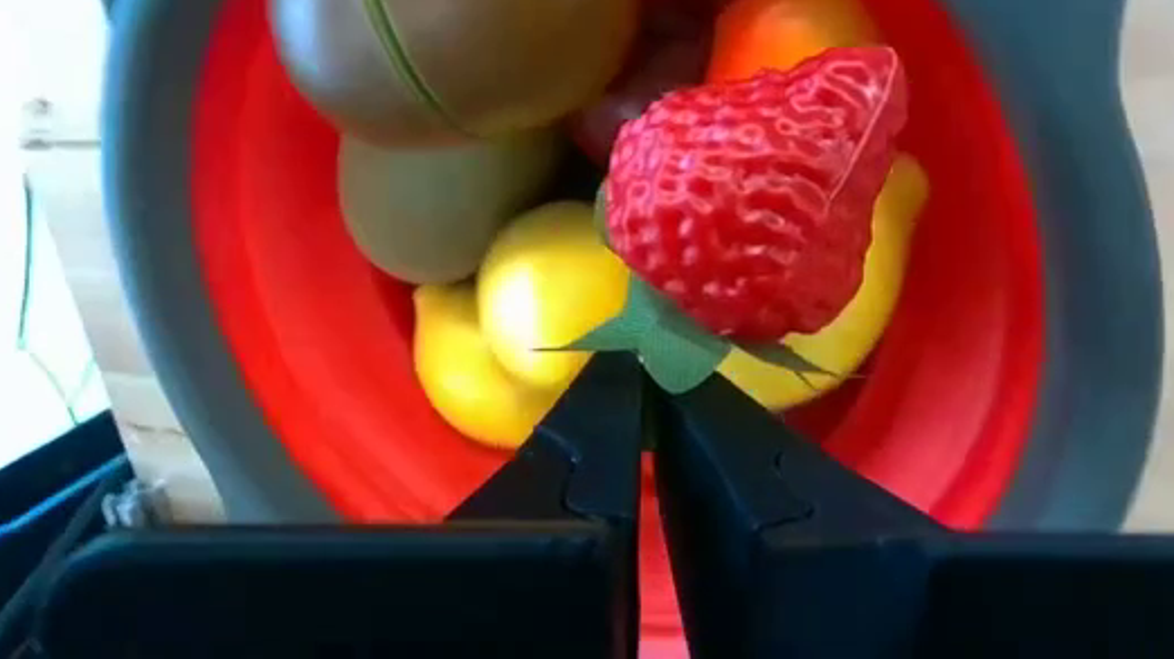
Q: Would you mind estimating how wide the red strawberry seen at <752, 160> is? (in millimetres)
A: 34 millimeters
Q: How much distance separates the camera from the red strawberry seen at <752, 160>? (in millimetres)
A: 82 millimeters
